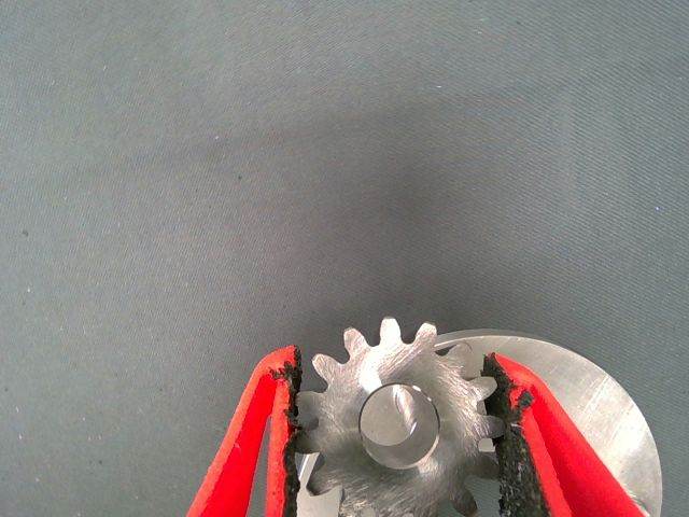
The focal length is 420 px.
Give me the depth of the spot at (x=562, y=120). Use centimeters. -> The depth is 14 centimeters.
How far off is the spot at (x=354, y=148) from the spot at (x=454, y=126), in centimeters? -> About 3 centimeters, straight-line.
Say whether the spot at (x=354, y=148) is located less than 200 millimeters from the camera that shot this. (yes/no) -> yes
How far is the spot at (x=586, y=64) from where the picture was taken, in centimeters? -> The spot at (x=586, y=64) sits about 14 centimeters away.
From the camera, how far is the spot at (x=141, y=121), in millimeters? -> The depth is 131 millimeters.
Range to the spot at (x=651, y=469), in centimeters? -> Roughly 15 centimeters from the viewpoint.
